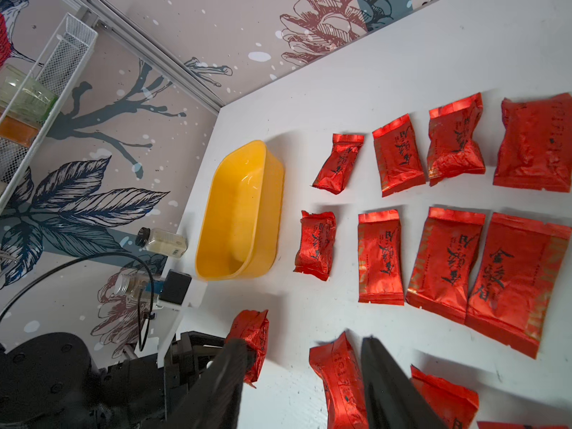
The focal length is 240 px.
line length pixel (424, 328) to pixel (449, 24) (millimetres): 398
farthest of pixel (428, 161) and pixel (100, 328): pixel (100, 328)
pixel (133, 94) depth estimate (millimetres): 692
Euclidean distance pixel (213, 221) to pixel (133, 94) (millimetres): 467
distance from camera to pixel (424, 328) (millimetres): 244
